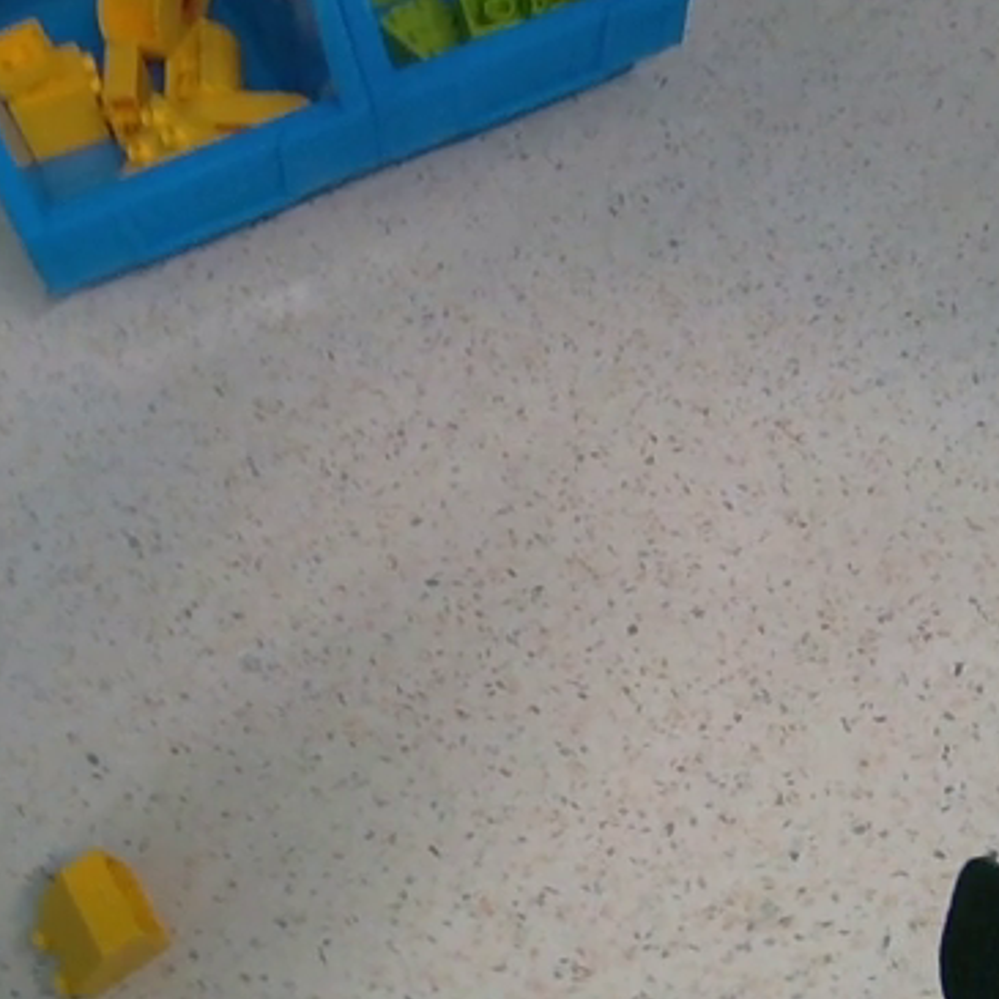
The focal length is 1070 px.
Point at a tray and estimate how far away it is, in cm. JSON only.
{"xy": [198, 184], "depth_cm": 43.3}
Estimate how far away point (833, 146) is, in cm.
47.9
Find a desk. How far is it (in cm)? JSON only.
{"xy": [636, 559], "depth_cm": 39.3}
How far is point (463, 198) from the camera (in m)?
0.483
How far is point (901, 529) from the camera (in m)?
0.389
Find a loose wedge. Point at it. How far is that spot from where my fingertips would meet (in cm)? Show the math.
Where the fingertips would meet: pixel (430, 918), depth ≈ 9.3 cm
Loose wedge: pixel (102, 923), depth ≈ 31.8 cm
Forward = object depth − fingertip depth = 31.8 − 9.3 = 22.5 cm
Right of the fingertips ≈ -9.5 cm
Down from the fingertips ≈ 8.5 cm
Distance = √(forward² + right² + down²) = √(22.5² + (-9.5)² + 8.5²) = 25.9 cm
